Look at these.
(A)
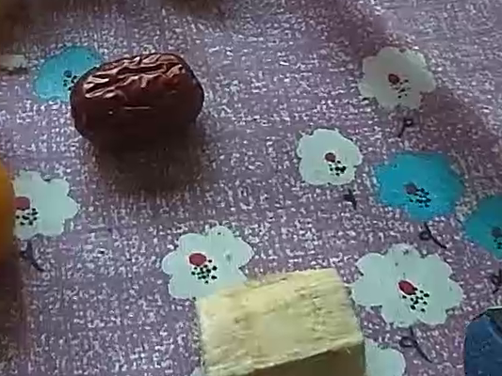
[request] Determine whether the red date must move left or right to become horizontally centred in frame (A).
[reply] right
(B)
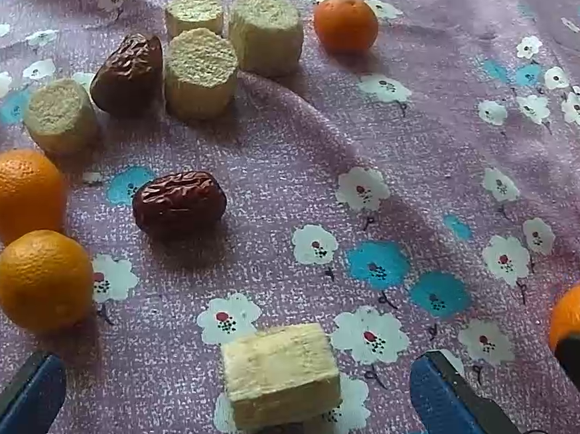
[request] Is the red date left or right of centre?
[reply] left
